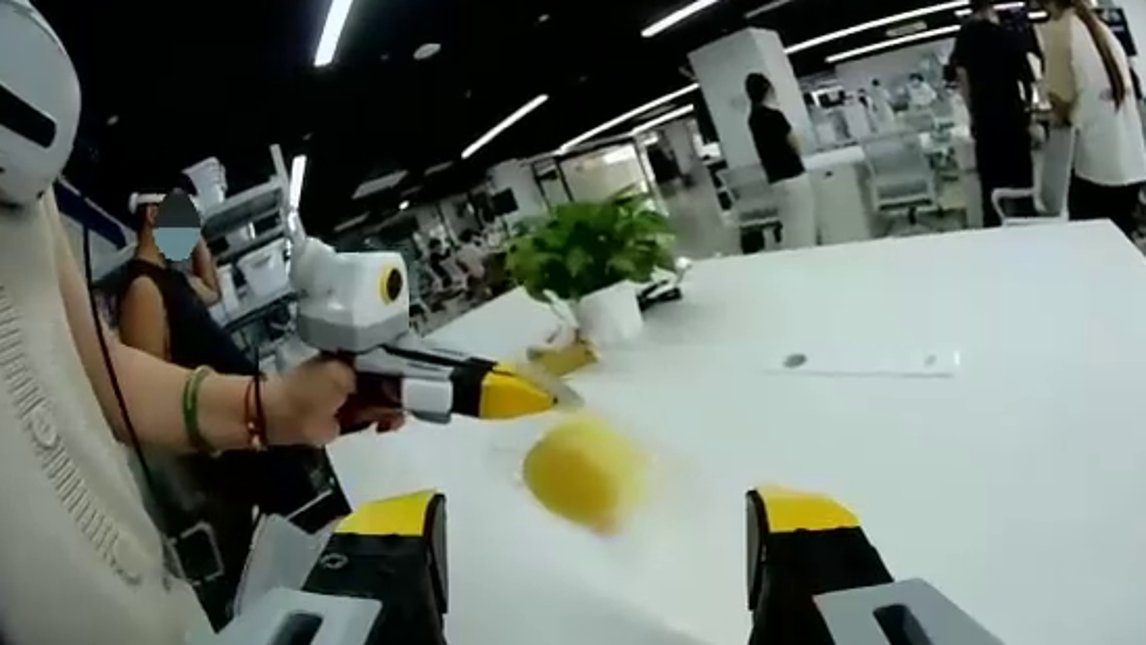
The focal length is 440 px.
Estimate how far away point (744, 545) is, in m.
0.34
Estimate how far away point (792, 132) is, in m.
2.73
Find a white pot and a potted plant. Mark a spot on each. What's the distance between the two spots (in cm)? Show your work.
White pot: at (608, 316), depth ≈ 94.1 cm
Potted plant: at (585, 257), depth ≈ 84.9 cm
Difference across the image ≈ 12.5 cm
Depth difference = 94.1 - 84.9 = 9.2 cm
Distance = √(difference across the image² + depth difference²) = √(12.5² + 9.2²) = 15.5 cm
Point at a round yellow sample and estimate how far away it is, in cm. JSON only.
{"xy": [585, 472], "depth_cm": 27.3}
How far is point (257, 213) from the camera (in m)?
2.02
